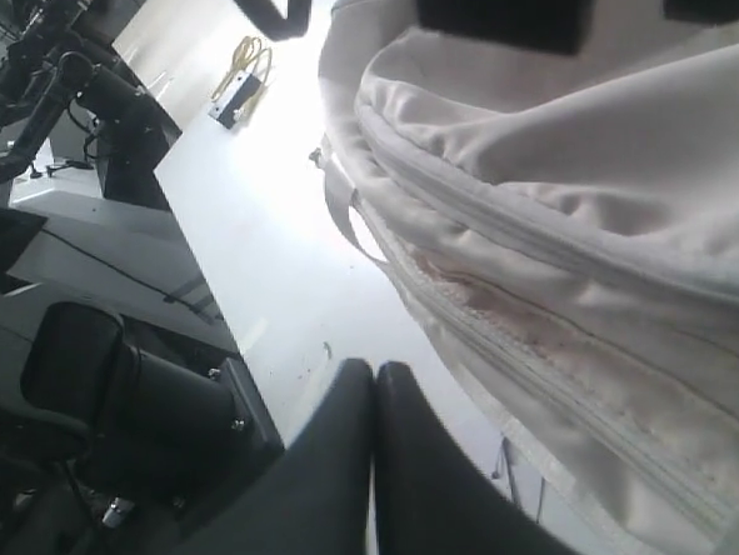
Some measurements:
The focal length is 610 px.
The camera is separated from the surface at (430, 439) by 9 centimetres.
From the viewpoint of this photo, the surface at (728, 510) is 14 centimetres away.
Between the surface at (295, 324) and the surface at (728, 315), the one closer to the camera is the surface at (728, 315).
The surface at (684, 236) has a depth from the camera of 14 centimetres.
